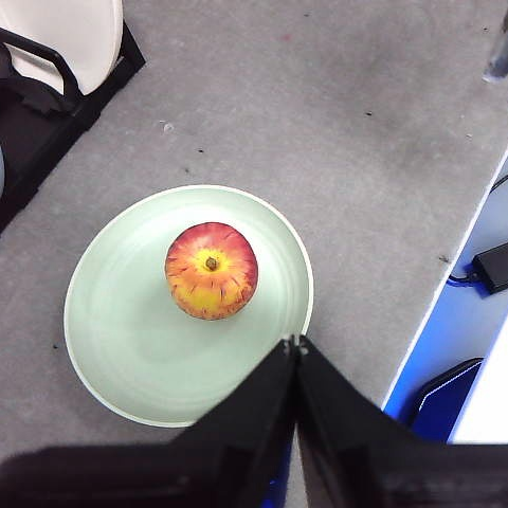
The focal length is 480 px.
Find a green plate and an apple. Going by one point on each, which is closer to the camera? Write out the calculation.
Green plate: pixel (156, 364), depth ≈ 38.3 cm
Apple: pixel (210, 264), depth ≈ 33.4 cm
Compare the depths: 33.4 < 38.3
Closer: apple
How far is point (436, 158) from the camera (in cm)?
43.4
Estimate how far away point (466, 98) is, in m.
0.455
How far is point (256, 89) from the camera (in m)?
0.486
